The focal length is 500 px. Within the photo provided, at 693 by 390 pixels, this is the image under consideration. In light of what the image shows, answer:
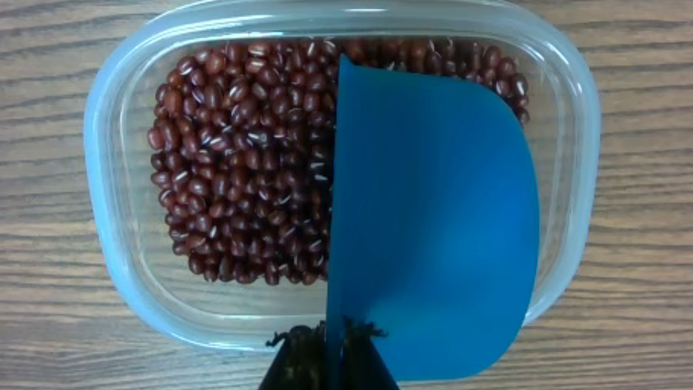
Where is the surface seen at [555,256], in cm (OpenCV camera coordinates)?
(7.2, 2.1, 17.1)

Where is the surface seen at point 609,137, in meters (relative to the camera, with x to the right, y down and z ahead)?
(0.124, -0.027, 0.231)

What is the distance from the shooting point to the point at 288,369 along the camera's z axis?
0.07m

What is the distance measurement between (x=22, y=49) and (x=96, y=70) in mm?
32

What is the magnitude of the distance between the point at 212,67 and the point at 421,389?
0.20 meters

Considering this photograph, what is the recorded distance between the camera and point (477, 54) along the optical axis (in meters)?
0.17

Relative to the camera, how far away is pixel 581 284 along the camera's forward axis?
25.8 centimetres

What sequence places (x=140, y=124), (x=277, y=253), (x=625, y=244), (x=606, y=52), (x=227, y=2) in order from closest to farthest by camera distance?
1. (x=227, y=2)
2. (x=140, y=124)
3. (x=277, y=253)
4. (x=606, y=52)
5. (x=625, y=244)

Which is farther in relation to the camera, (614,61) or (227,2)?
(614,61)

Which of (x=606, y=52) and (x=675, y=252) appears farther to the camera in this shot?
(x=675, y=252)

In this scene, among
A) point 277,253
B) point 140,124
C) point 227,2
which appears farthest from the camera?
point 277,253

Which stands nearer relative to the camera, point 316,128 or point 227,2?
point 227,2

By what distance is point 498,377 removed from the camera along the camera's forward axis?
0.28 metres

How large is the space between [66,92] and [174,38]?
10.2 centimetres

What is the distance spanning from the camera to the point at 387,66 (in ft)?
0.55

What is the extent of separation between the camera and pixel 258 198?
0.18 metres

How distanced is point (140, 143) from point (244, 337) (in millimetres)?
76

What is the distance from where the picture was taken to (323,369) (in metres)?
0.08

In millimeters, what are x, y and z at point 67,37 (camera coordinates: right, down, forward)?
(-118, -67, 203)

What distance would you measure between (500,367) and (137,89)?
0.23m

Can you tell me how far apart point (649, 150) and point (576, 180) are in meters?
0.10

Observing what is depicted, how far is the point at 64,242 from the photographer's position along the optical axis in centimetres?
23.5

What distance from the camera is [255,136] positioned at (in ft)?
0.56
